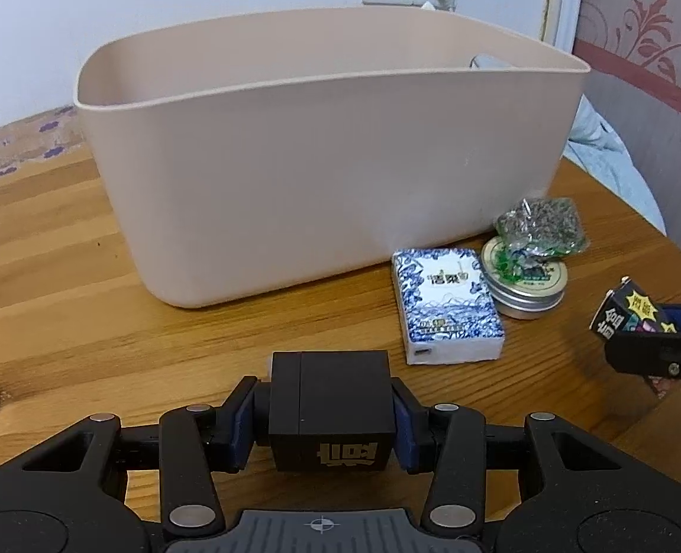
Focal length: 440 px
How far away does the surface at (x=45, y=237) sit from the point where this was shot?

27.2 cm

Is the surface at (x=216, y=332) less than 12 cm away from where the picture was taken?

nope

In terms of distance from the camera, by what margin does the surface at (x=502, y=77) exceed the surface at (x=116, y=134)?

4.0 cm

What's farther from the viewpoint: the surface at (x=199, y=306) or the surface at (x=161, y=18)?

the surface at (x=161, y=18)

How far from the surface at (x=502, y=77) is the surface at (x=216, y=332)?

18.7 cm

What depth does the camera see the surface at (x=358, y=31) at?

33.7 cm

